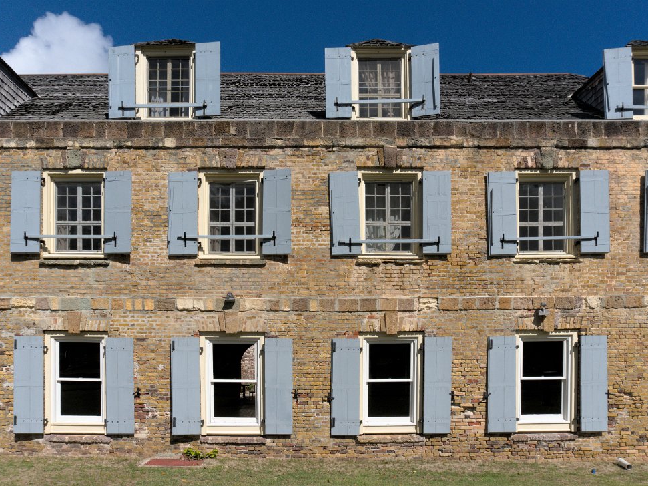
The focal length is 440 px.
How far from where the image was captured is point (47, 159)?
857 cm

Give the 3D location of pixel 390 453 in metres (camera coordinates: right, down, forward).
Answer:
(1.28, 4.06, 8.51)

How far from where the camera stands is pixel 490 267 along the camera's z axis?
8.61m

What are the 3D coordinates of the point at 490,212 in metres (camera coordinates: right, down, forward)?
(3.22, -0.59, 8.56)

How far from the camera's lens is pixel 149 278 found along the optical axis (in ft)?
28.0

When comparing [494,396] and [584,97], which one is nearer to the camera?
[494,396]

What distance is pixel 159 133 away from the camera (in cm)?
863

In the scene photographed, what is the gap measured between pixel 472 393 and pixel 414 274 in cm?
255

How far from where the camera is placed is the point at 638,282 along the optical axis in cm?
867

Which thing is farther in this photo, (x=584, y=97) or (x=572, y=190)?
(x=584, y=97)

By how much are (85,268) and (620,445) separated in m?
11.0

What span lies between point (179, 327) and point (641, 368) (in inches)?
355

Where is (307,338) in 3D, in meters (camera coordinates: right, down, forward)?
(-0.31, 1.85, 8.54)

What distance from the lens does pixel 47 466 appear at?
811 cm

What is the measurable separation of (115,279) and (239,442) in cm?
396

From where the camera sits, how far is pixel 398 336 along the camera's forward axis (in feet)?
28.2

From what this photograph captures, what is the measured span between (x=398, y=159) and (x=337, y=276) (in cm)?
256

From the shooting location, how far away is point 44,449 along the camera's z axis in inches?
335

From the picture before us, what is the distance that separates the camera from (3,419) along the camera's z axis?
851 centimetres

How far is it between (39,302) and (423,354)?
295 inches

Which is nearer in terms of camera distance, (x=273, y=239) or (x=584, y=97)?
(x=273, y=239)
